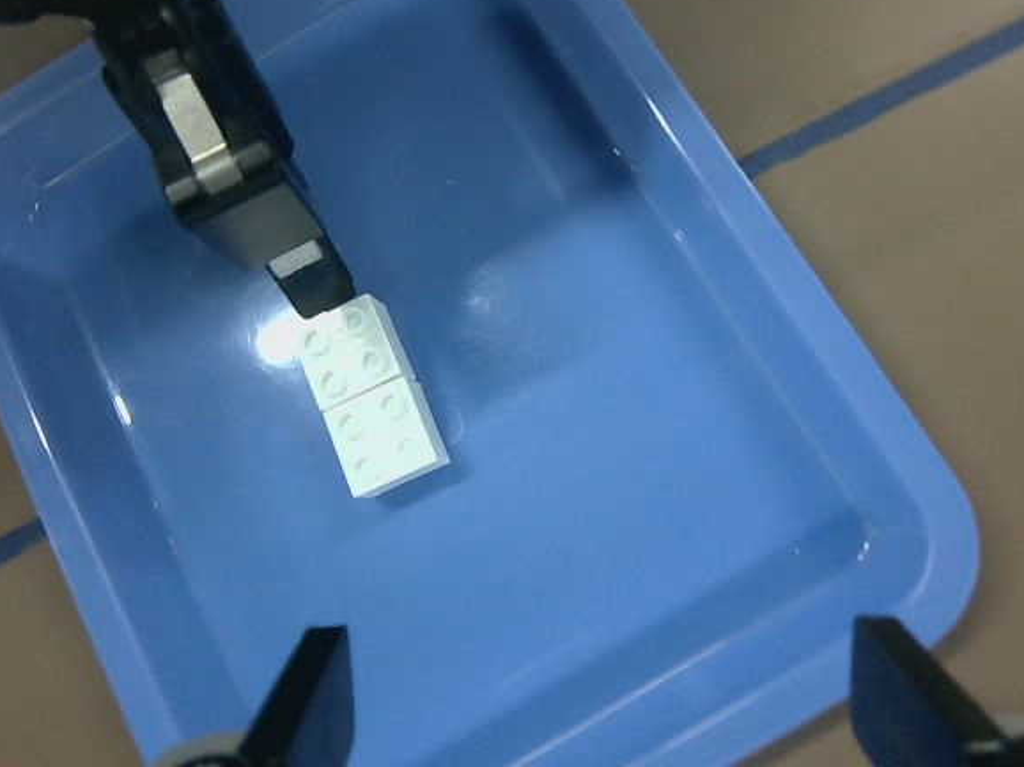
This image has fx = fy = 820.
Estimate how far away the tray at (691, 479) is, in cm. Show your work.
True size ~ 26.5 cm
Edge pixels: (80, 609), (754, 191)
Size in pixels = sqrt((754 - 80)**2 + (609 - 191)**2) = 793 px
Depth = focal length * true size / size in pixels = 820 * 26.5 / 793 = 27.4 cm
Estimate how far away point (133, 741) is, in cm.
29.8
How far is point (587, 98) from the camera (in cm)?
31.5
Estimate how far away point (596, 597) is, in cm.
28.3
